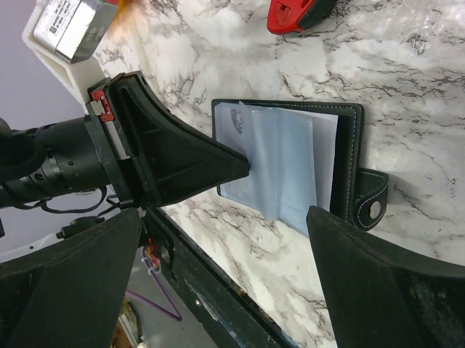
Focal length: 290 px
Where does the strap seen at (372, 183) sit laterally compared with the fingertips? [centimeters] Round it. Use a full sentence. The left/right gap between the gripper fingers and the strap seen at (372, 183) measures 9 cm to the right.
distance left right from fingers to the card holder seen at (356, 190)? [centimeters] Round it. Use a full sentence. Centering the tool tip on the card holder calls for a sideways translation of 9 cm to the right.
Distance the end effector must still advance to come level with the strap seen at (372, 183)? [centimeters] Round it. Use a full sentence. The forward offset of the strap seen at (372, 183) from the gripper's fingertips along the gripper's pointing direction is 3 cm.
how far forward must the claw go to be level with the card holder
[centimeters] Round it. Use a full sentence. In the gripper's forward direction, the gap from the tips to the card holder measures 3 cm.
